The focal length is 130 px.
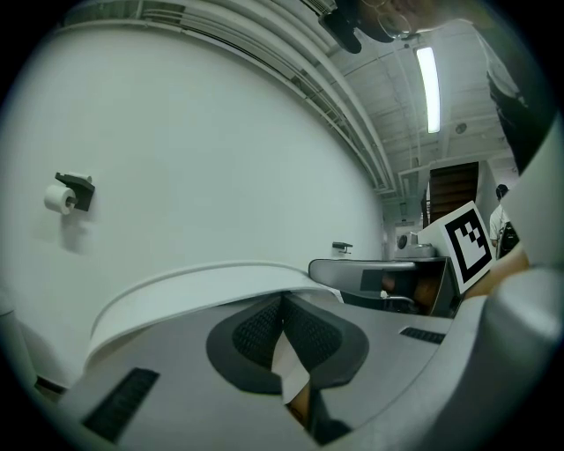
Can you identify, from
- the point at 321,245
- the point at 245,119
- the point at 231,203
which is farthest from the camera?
the point at 321,245

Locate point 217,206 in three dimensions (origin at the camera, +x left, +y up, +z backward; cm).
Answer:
(28.3, 8.4, -57.1)

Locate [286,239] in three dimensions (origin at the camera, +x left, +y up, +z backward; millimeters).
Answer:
(-45, -89, -824)

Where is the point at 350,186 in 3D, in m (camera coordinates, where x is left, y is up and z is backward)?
(-0.956, 0.523, -1.641)

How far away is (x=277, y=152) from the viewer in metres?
0.845

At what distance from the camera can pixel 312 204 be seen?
1036 mm

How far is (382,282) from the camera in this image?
0.330 ft

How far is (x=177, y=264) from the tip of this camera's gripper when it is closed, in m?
0.537

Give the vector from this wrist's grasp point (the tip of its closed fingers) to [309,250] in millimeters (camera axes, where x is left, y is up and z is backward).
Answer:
(-215, -137, -851)

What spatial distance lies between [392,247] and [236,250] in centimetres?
487.3

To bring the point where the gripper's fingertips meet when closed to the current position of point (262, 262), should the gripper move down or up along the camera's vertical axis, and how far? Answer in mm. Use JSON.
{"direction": "down", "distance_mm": 146}

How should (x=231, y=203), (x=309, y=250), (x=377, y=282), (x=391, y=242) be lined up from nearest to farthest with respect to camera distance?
(x=377, y=282) < (x=231, y=203) < (x=309, y=250) < (x=391, y=242)

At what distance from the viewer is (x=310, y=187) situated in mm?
1043

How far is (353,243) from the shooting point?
1546mm

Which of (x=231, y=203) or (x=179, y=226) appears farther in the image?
(x=231, y=203)

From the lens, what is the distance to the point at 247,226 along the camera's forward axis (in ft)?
2.163

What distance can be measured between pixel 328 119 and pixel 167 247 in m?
1.854

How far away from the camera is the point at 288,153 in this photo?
91.9 cm

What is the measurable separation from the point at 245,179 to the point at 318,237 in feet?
2.327

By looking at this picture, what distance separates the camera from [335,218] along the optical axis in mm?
1261

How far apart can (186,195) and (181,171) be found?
0.110 m

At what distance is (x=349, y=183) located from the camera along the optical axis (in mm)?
1639

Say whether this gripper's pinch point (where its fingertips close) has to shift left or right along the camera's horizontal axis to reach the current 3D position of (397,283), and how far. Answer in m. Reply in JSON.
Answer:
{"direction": "right", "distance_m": 0.102}

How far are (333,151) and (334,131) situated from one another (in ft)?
1.512

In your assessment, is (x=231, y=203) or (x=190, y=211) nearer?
(x=190, y=211)

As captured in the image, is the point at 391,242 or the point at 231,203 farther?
the point at 391,242

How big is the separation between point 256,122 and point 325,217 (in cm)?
91.7
